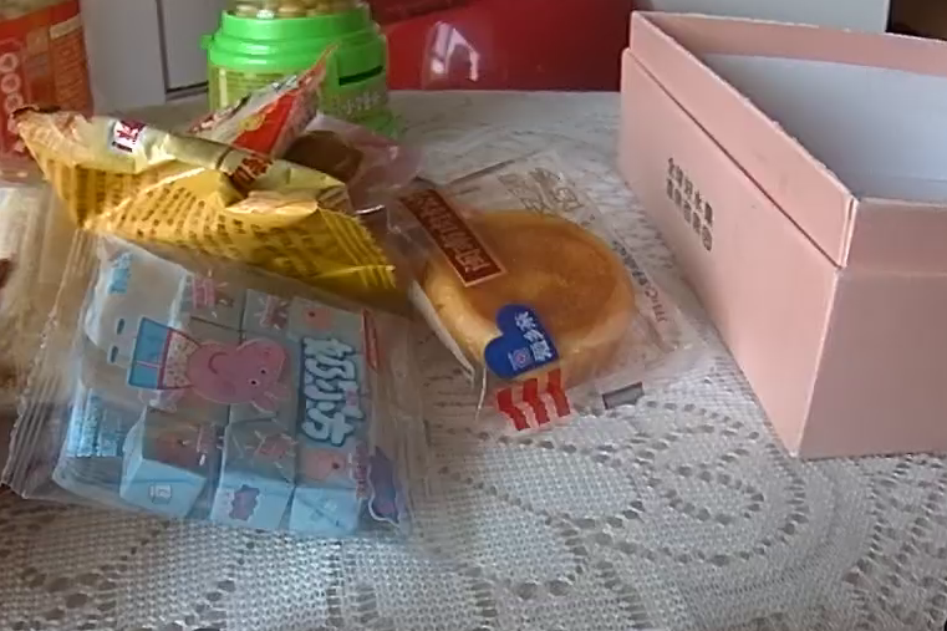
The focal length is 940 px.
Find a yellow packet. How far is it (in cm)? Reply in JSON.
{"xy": [138, 182], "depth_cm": 20.5}
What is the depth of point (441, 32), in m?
0.634
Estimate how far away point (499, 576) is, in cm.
18.3
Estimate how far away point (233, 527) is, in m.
0.192
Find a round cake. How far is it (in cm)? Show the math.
Position in the image: (560, 271)
Edges: (423, 270), (631, 315)
Apparent size = √((631 - 423)² + (315 - 270)²) = 213 px
Physical size ≈ 5.4 cm
Distance = focal length × physical size / apparent size = 940 × 5.4 / 213 = 23.8 cm
